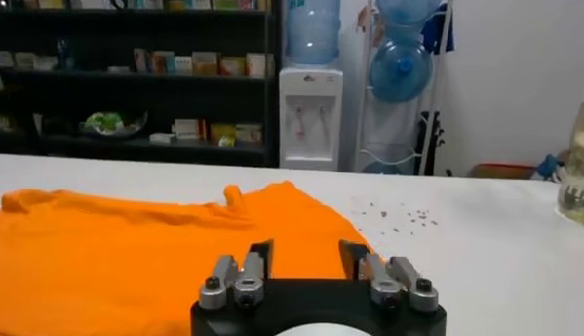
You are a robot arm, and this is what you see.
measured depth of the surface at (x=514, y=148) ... 185.8 centimeters.
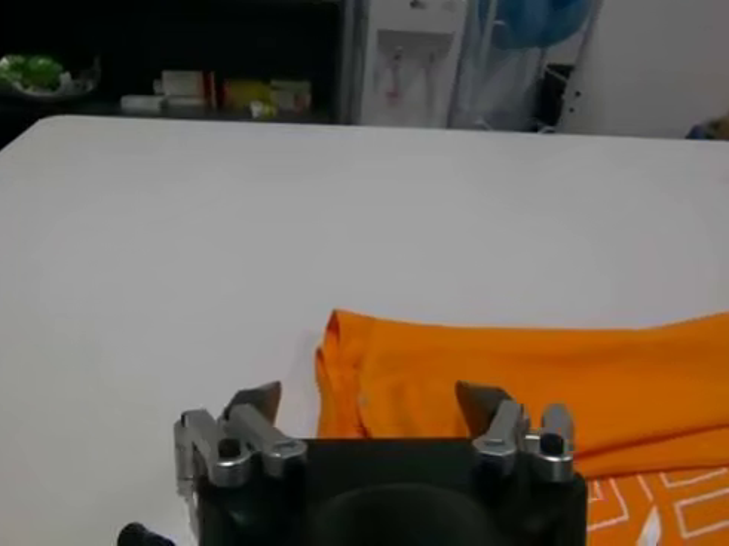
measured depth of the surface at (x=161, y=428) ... 23.8 centimeters.
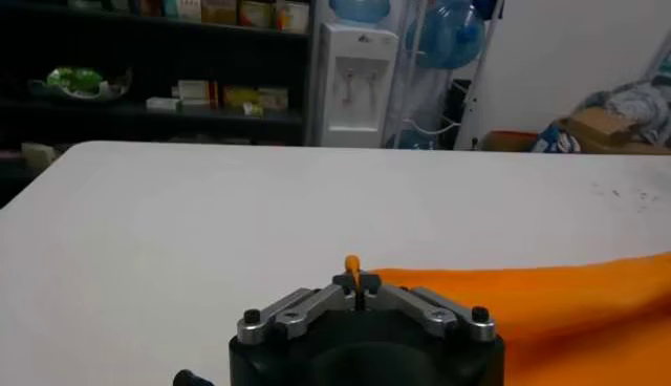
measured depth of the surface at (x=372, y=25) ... 150.8 centimeters.
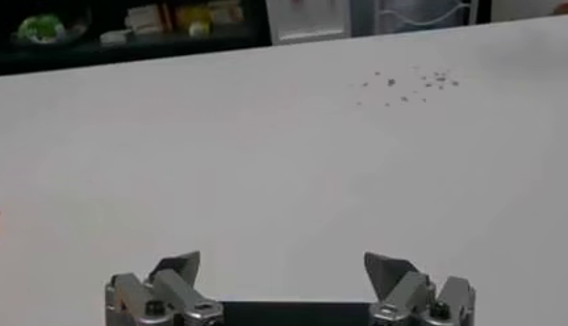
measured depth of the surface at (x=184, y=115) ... 52.0 centimeters.
